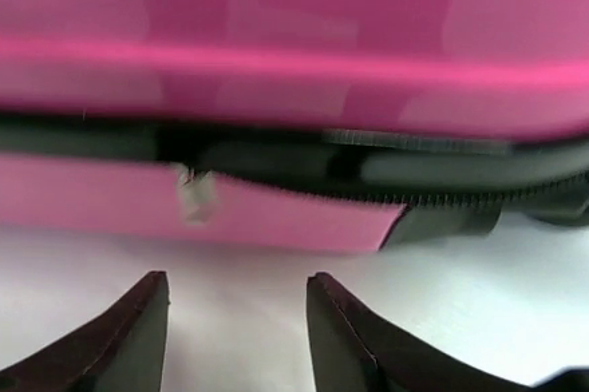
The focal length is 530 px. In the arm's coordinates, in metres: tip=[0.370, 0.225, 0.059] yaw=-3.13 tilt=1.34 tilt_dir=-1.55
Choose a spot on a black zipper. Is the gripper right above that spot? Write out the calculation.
Black zipper: pixel (438, 197)
Going straight down, the gripper lands at: (248, 343)
Offset right in the picture ≈ 0.049 m
Offset up in the picture ≈ 0.008 m
Picture right, in the arm's axes = (cos(yaw), sin(yaw)) = (cos(-3.13), sin(-3.13)) = (-1.000, -0.012)
Picture up, in the arm's axes = (-sin(yaw), cos(yaw)) = (0.012, -1.000)
Move = offset right × picture right + offset up × picture up = 0.049 × (-1.000, -0.012) + 0.008 × (0.012, -1.000) = (-0.049, -0.009) m
New position = tip + move = (0.370, 0.225) + (-0.049, -0.009) = (0.321, 0.216) m
Distance to move = √((-0.049)² + (-0.009)²) = 0.050 m
Lined up (within 0.02 m)? 0.050 ≥ 0.02, so no
